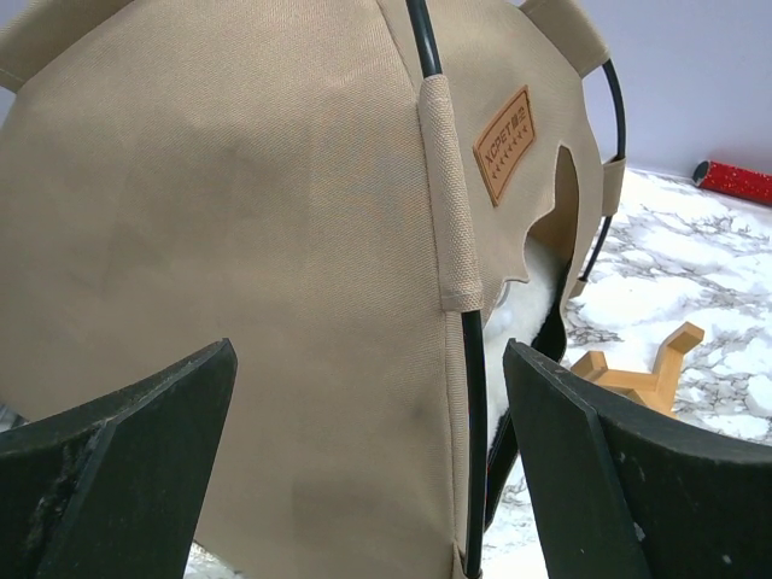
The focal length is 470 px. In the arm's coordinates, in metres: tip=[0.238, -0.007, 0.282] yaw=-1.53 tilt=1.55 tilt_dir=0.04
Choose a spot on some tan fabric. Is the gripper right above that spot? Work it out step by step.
Tan fabric: at (239, 169)
Going straight down, the gripper lands at: (351, 428)
Gap right in the picture ≈ -0.054 m
Gap up in the picture ≈ 0.074 m
Picture right, in the arm's axes = (cos(yaw), sin(yaw)) = (cos(-1.53), sin(-1.53)) = (0.041, -0.999)
Picture up, in the arm's axes = (-sin(yaw), cos(yaw)) = (0.999, 0.041)
Move = gap right · picture right + gap up · picture up = -0.054 · (0.041, -0.999) + 0.074 · (0.999, 0.041) = (0.072, 0.057) m
New position = tip + move = (0.238, -0.007) + (0.072, 0.057) = (0.310, 0.050) m
Length of the move = √(0.072² + 0.057²) = 0.092 m
Lined up (within 0.02 m)? 0.092 ≥ 0.02, so no
